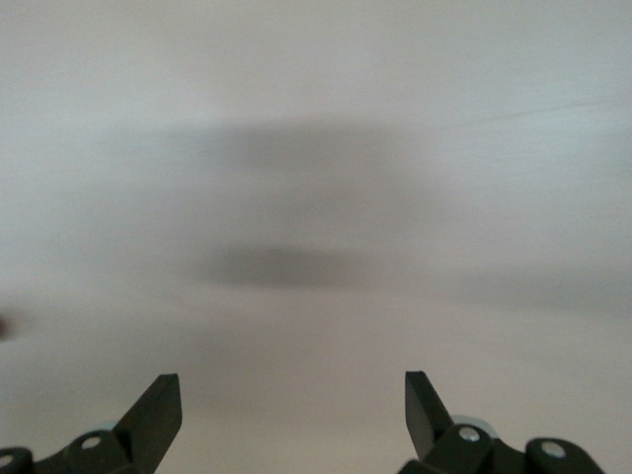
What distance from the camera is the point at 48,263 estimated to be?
1.226 ft

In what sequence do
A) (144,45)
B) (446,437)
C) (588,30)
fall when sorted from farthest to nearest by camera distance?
(144,45), (588,30), (446,437)

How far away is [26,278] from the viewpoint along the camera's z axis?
1.262 ft

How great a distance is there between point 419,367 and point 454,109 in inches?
8.15

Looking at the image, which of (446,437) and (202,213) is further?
(202,213)

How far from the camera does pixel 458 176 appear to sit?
27.5cm

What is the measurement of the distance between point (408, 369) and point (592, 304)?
0.148m

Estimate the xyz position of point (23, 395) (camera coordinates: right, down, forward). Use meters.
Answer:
(-0.336, 0.179, 0.431)

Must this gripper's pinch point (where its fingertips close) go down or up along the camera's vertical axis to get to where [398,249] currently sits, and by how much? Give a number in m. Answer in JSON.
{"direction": "up", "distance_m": 0.051}

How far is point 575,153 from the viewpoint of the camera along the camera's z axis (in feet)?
0.840

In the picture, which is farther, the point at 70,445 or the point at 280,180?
the point at 280,180

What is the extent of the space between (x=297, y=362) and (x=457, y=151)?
0.221 meters

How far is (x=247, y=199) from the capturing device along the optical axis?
0.312 metres

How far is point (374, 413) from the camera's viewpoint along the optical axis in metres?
0.341

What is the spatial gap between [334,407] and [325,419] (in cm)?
1.6

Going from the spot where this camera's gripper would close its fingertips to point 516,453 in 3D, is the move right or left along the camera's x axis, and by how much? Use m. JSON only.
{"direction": "right", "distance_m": 0.064}

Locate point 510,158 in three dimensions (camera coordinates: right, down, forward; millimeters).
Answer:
(134, -56, 265)

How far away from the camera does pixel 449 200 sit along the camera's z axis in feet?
0.923

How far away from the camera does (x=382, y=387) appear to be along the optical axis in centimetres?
33.3

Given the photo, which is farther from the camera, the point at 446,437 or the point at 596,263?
the point at 596,263

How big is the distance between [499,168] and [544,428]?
0.720ft

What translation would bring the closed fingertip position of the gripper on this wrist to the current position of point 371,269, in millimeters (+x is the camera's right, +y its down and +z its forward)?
(53, -35, 143)

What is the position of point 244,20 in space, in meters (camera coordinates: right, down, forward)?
(-0.054, -0.158, 0.275)

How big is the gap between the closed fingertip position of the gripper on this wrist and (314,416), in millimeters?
217

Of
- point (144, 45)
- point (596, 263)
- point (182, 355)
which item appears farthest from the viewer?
point (182, 355)

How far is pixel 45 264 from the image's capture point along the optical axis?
375mm

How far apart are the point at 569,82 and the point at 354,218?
16.9 cm
